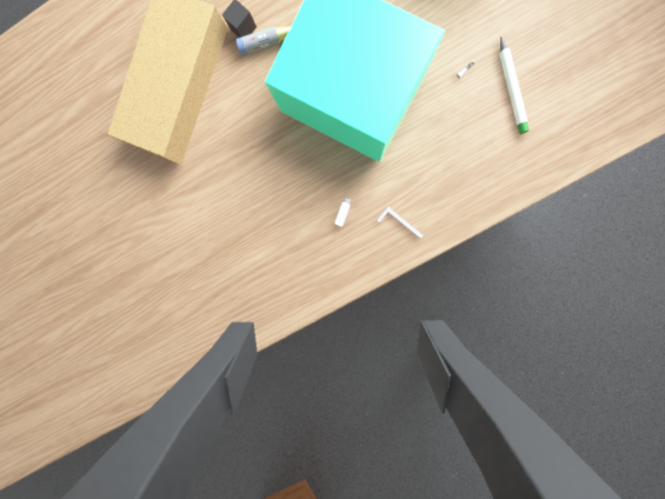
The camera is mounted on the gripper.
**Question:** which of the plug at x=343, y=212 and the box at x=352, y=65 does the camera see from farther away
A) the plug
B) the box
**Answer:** A)

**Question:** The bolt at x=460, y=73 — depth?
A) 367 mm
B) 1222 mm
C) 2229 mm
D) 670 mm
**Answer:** A)

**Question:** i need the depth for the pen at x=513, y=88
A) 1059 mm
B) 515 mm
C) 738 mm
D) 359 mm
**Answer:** D)

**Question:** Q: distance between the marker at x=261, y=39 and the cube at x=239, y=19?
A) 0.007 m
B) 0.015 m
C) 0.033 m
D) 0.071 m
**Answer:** C)

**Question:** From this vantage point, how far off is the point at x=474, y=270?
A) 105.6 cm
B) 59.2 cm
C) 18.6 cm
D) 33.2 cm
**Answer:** A)

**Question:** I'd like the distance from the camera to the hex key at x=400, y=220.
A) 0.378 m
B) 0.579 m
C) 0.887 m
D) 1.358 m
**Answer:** A)

